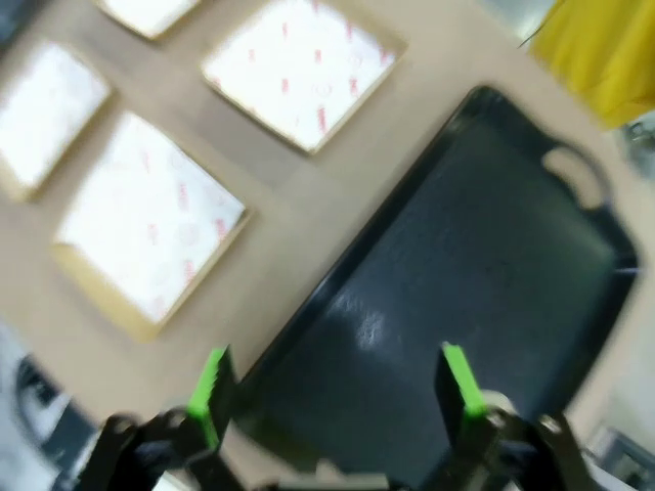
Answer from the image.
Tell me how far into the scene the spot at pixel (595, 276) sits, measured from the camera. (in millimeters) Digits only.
332

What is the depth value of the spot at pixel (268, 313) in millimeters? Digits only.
305

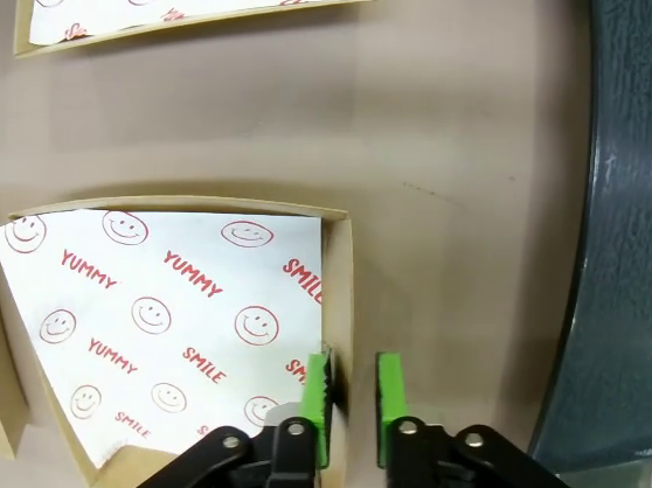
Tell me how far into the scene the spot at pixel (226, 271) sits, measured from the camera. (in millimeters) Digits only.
156

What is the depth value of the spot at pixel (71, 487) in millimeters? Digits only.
214

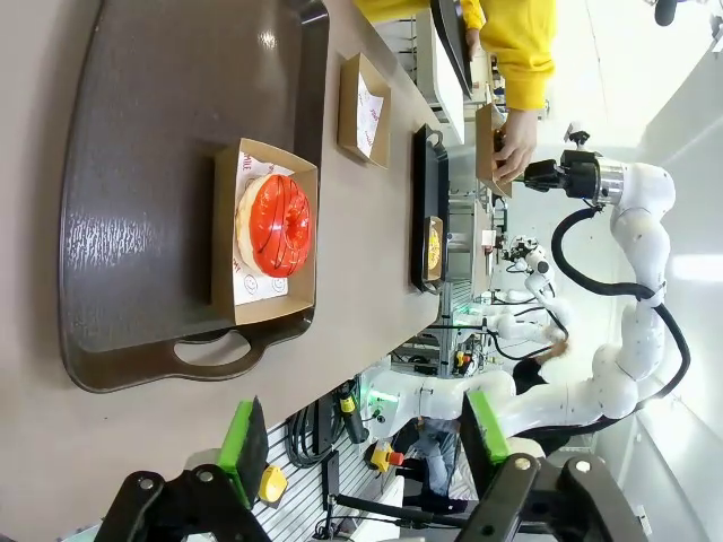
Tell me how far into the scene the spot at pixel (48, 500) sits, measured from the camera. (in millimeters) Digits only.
171

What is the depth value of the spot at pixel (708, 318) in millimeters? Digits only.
2221

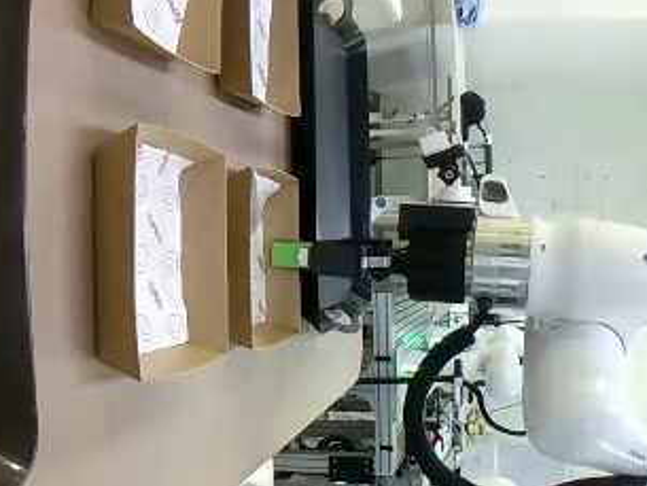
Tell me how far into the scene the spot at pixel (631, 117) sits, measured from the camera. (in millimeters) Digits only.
4703

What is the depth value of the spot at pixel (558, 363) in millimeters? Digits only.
617

